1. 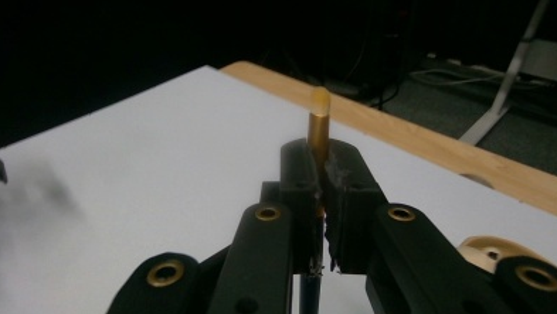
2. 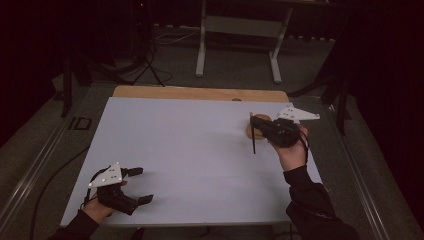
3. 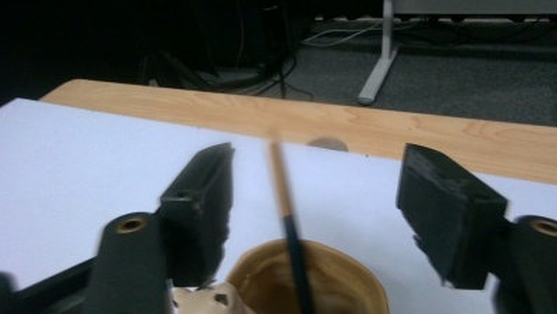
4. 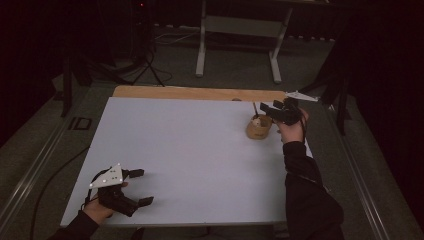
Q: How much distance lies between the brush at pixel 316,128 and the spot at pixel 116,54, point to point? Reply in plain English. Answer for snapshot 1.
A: Measured point to point, the brush at pixel 316,128 and the spot at pixel 116,54 are 116.2 cm apart.
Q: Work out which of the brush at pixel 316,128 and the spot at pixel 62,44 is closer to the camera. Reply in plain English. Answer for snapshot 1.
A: Between the brush at pixel 316,128 and the spot at pixel 62,44, the one more in the foreground is the brush at pixel 316,128.
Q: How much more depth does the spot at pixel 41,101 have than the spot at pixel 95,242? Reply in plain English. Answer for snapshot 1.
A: Behind the spot at pixel 95,242, at a greater camera distance, sits the spot at pixel 41,101, by 57.1 cm.
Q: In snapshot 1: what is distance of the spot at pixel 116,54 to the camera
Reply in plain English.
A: From where the picture was taken, the spot at pixel 116,54 is about 105.3 cm away.
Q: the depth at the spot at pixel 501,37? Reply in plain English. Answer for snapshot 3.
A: The spot at pixel 501,37 lies at roughly 154.7 cm from the camera.
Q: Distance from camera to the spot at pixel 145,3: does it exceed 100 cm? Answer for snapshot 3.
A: Yes.
